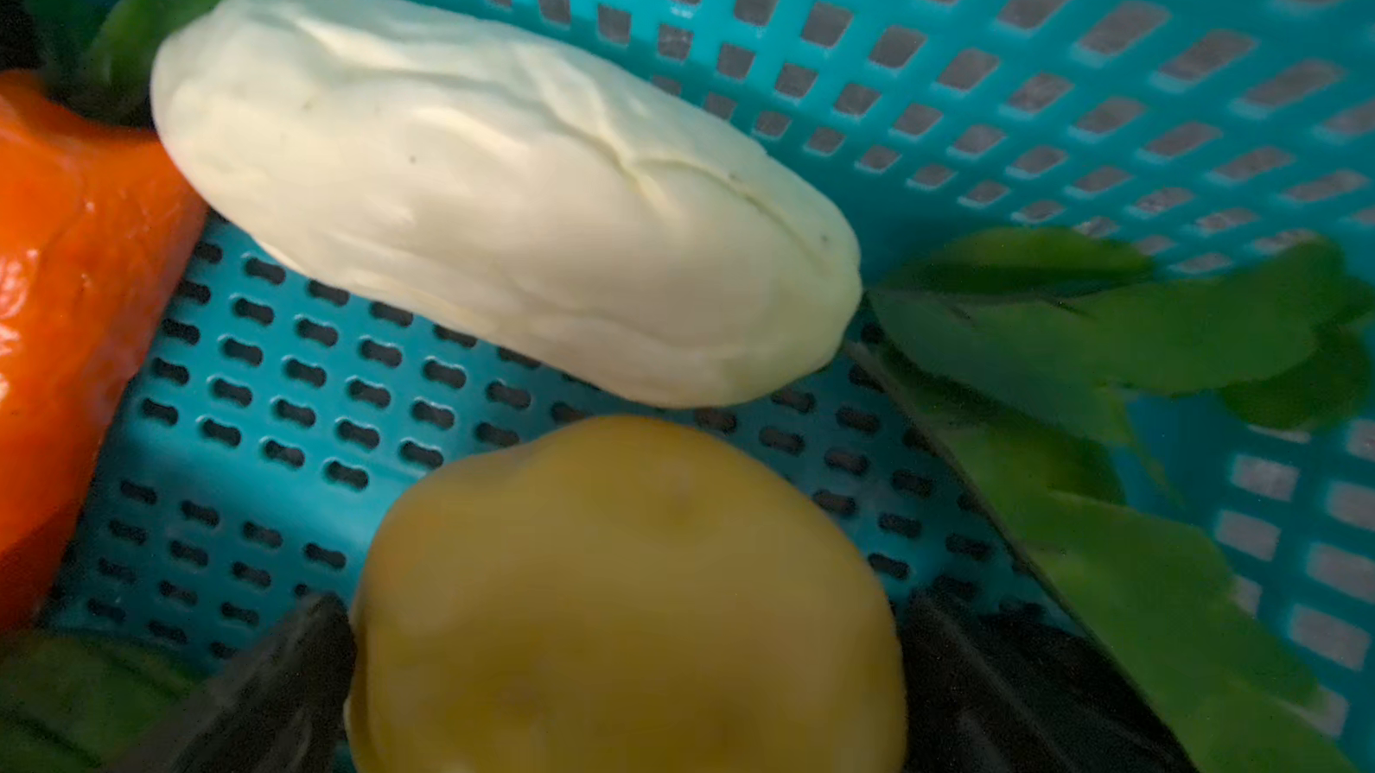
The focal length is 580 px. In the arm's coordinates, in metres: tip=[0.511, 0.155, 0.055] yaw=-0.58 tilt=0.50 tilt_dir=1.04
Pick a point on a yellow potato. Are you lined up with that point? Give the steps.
Yellow potato: at (620, 578)
Spot straight below the gripper: (618, 634)
Offset right in the image ≈ 0.000 m
Offset up in the image ≈ 0.012 m
Image right, in the arm's axes = (cos(yaw), sin(yaw)) = (cos(-0.58), sin(-0.58)) = (0.836, -0.548)
Image up, in the arm's axes = (-sin(yaw), cos(yaw)) = (0.548, 0.836)
Move = offset right × image right + offset up × image up = 0.000 × (0.836, -0.548) + 0.012 × (0.548, 0.836) = (0.007, 0.010) m
Goal = tip + move = (0.511, 0.155) + (0.007, 0.010) = (0.518, 0.165) m
Distance to move = √(0.007² + 0.010²) = 0.012 m
Lined up (within 0.02 m)? 0.012 < 0.02, so yes
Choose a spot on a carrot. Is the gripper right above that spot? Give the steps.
Carrot: at (6, 310)
Spot straight below the gripper: (618, 634)
Offset right in the image ≈ -0.104 m
Offset up in the image ≈ 0.049 m
Image right, in the arm's axes = (cos(yaw), sin(yaw)) = (cos(-0.58), sin(-0.58)) = (0.836, -0.548)
Image up, in the arm's axes = (-sin(yaw), cos(yaw)) = (0.548, 0.836)
Move = offset right × image right + offset up × image up = -0.104 × (0.836, -0.548) + 0.049 × (0.548, 0.836) = (-0.060, 0.098) m
Goal = tip + move = (0.511, 0.155) + (-0.060, 0.098) = (0.451, 0.253) m
Distance to move = √((-0.060)² + 0.098²) = 0.115 m
Lined up (within 0.02 m)? 0.115 ≥ 0.02, so no
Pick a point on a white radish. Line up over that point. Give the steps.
White radish: at (494, 193)
Spot straight below the gripper: (618, 634)
Offset right in the image ≈ -0.018 m
Offset up in the image ≈ 0.065 m
Image right, in the arm's axes = (cos(yaw), sin(yaw)) = (cos(-0.58), sin(-0.58)) = (0.836, -0.548)
Image up, in the arm's axes = (-sin(yaw), cos(yaw)) = (0.548, 0.836)
Move = offset right × image right + offset up × image up = -0.018 × (0.836, -0.548) + 0.065 × (0.548, 0.836) = (0.021, 0.064) m
Goal = tip + move = (0.511, 0.155) + (0.021, 0.064) = (0.532, 0.219) m
Distance to move = √(0.021² + 0.064²) = 0.067 m
Lined up before moving (within 0.02 m)? 0.067 ≥ 0.02, so no
